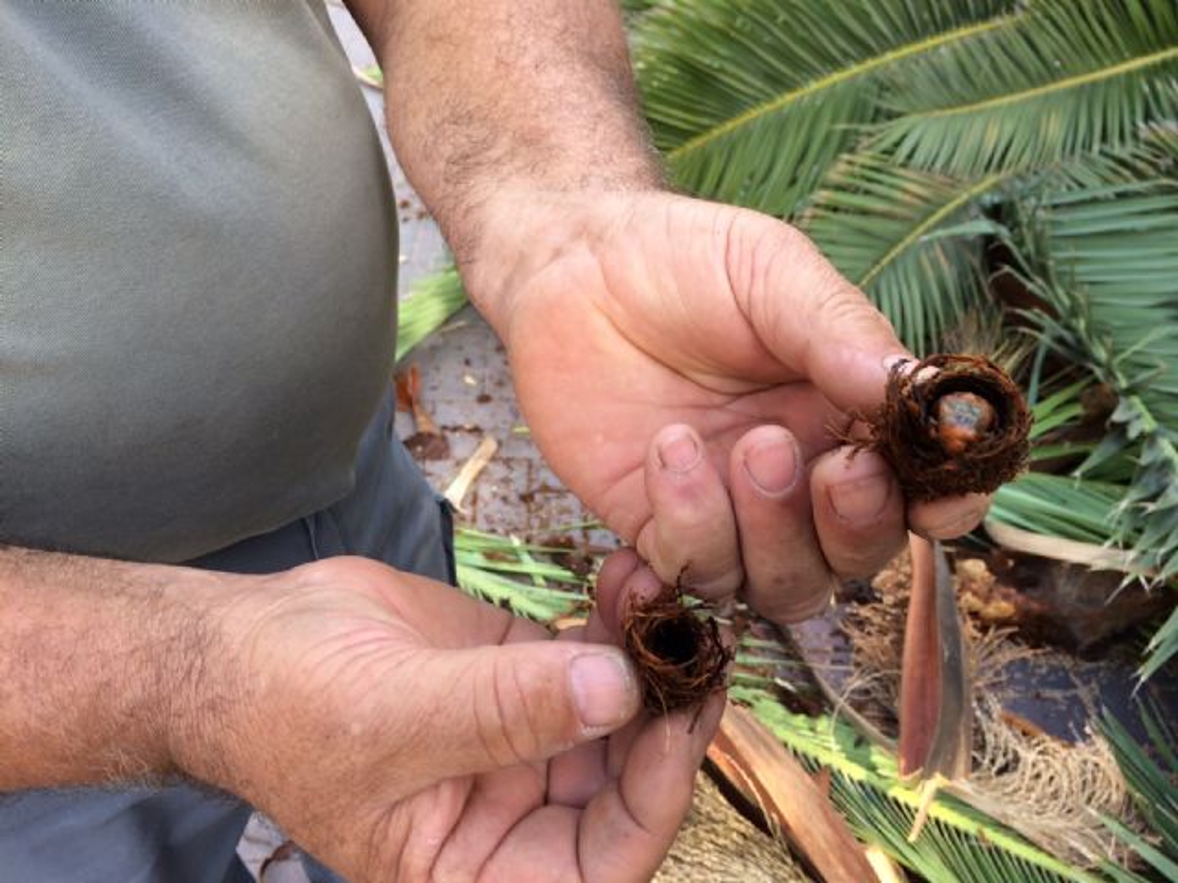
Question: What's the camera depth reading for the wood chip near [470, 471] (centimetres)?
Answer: 130

